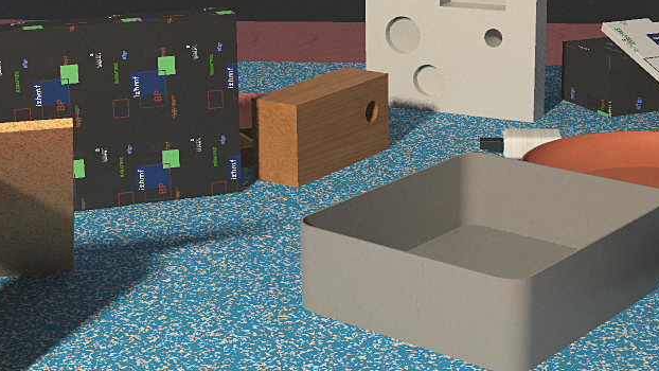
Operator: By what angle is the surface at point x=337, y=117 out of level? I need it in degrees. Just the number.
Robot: 90
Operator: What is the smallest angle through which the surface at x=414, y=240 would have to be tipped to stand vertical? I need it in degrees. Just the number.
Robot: 1
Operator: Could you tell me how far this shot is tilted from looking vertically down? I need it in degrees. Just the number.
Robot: 72
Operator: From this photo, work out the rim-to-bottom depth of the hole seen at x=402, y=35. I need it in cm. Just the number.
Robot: 0.9
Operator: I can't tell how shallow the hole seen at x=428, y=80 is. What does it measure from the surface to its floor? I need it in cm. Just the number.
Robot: 0.9
